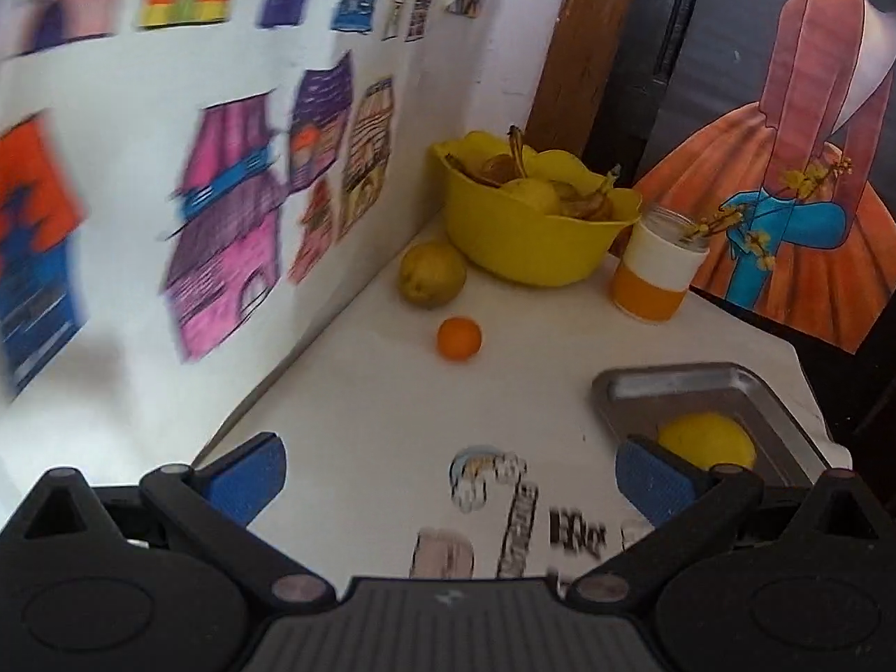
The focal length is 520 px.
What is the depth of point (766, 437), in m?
0.380
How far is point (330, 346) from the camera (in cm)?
35.2
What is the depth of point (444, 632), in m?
0.049
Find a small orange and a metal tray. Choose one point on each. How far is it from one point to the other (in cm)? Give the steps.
Small orange: pixel (460, 337), depth ≈ 37.1 cm
Metal tray: pixel (634, 400), depth ≈ 39.1 cm
Gap in the image plane ≈ 15.0 cm
Depth gap = 39.1 - 37.1 = 2.0 cm
Distance = sqrt(gap in the image plane^2 + depth gap^2) = sqrt(15.0^2 + 2.0^2) = 15.1 cm
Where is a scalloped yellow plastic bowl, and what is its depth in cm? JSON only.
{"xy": [525, 246], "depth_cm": 44.6}
